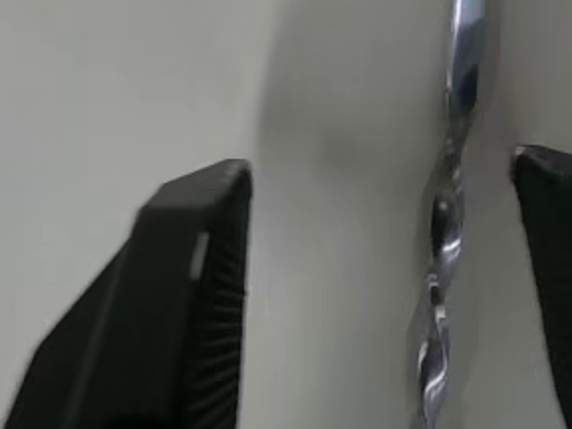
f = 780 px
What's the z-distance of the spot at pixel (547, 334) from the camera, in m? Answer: I'd say 0.091 metres.
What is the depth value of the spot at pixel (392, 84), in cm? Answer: 10.7 centimetres or so.
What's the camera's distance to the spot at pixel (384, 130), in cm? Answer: The spot at pixel (384, 130) sits about 10.9 centimetres away.
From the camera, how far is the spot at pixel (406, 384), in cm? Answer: Depth: 12.0 centimetres.
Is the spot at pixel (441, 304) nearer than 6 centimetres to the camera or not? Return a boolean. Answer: False
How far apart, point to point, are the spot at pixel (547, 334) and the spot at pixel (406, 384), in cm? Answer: My estimate is 3.3 centimetres.
